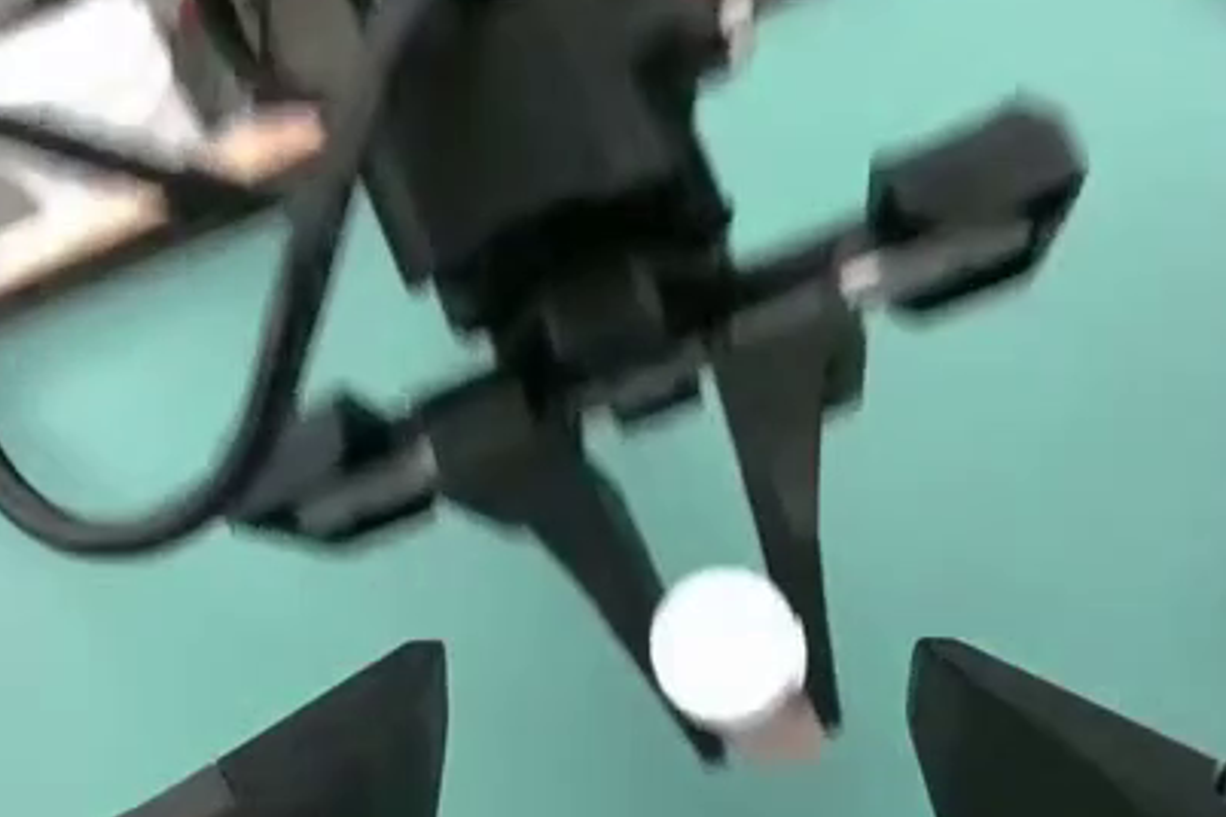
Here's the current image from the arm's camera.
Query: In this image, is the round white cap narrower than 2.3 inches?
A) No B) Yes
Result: B)
